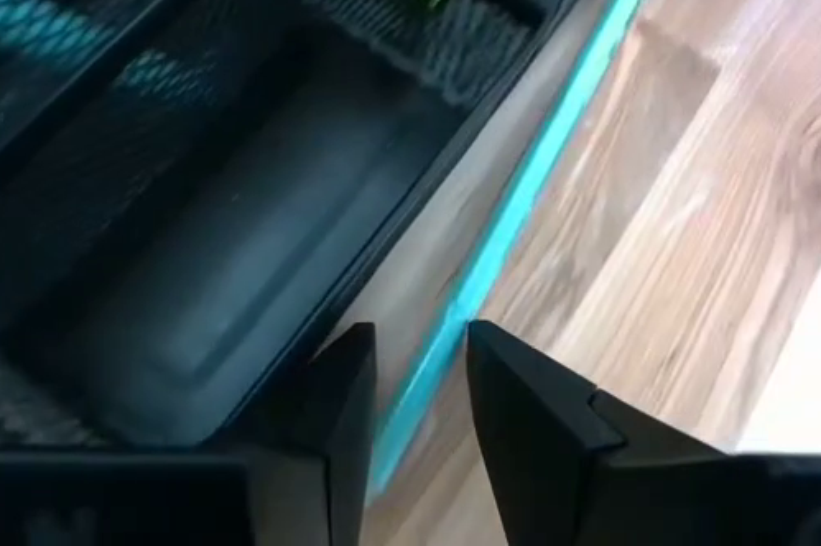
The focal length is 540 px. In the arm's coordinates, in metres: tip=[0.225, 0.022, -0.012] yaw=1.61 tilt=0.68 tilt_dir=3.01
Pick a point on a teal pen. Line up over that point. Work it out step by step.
Teal pen: at (415, 423)
Going straight down, the gripper lands at: (426, 348)
Error right in the picture ≈ -0.003 m
Error up in the picture ≈ -0.015 m
Picture right, in the arm's axes = (cos(yaw), sin(yaw)) = (cos(1.61), sin(1.61)) = (-0.039, 0.999)
Picture up, in the arm's axes = (-sin(yaw), cos(yaw)) = (-0.999, -0.039)
Move = error right × picture right + error up × picture up = -0.003 × (-0.039, 0.999) + (-0.015) × (-0.999, -0.039) = (0.015, -0.002) m
New position = tip + move = (0.225, 0.022) + (0.015, -0.002) = (0.240, 0.020) m
Distance to move = √(0.015² + (-0.002)²) = 0.015 m
Lined up before moving (within 0.02 m)? 0.015 < 0.02, so yes
